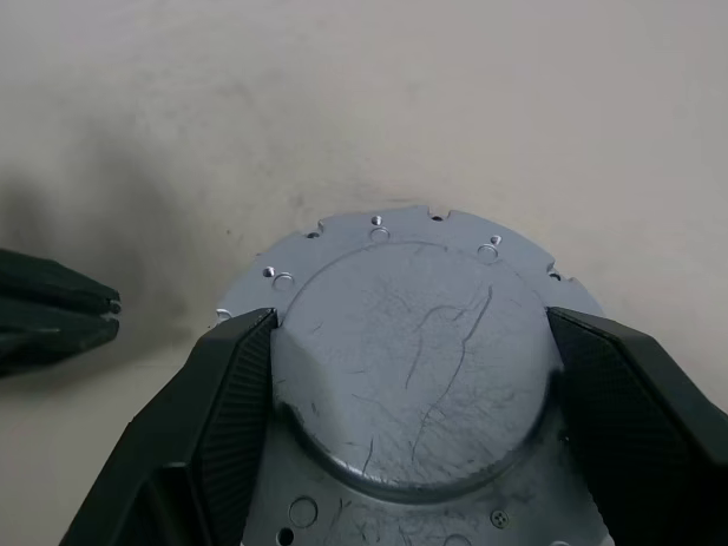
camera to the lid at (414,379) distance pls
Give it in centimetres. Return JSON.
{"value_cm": 8.8}

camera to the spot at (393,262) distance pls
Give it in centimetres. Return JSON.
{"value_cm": 10.5}

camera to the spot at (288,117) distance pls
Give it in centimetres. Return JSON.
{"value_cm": 17.5}

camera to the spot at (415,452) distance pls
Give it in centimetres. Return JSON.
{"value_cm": 8.0}

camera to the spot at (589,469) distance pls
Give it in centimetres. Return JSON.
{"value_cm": 7.9}

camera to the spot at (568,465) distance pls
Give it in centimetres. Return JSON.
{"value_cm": 8.4}

